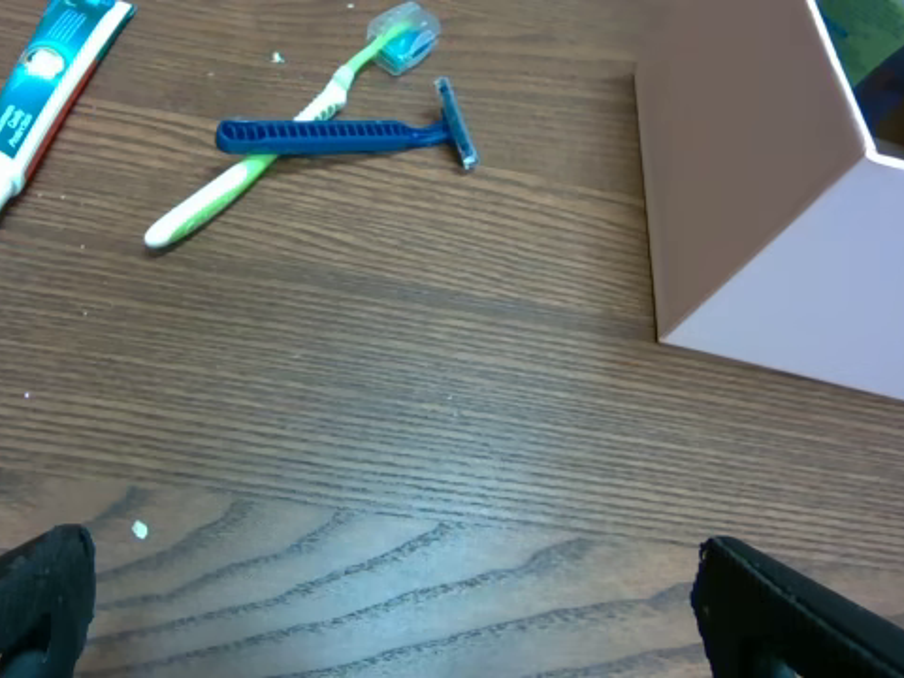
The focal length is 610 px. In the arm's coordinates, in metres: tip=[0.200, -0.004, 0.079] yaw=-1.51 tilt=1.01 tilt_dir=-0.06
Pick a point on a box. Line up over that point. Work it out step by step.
Box: at (825, 242)
Where the gripper would land: (331, 625)
Gap right in the picture ≈ 0.136 m
Gap up in the picture ≈ 0.103 m
Picture right, in the arm's axes = (cos(yaw), sin(yaw)) = (cos(-1.51), sin(-1.51)) = (0.061, -0.998)
Picture up, in the arm's axes = (-sin(yaw), cos(yaw)) = (0.998, 0.061)
Move = gap right × picture right + gap up × picture up = 0.136 × (0.061, -0.998) + 0.103 × (0.998, 0.061) = (0.111, -0.129) m
Target = tip + move = (0.200, -0.004) + (0.111, -0.129) = (0.311, -0.133) m
Distance to move = √(0.111² + (-0.129)²) = 0.170 m
Lined up to begin with (within 0.02 m)? 0.170 ≥ 0.02, so no
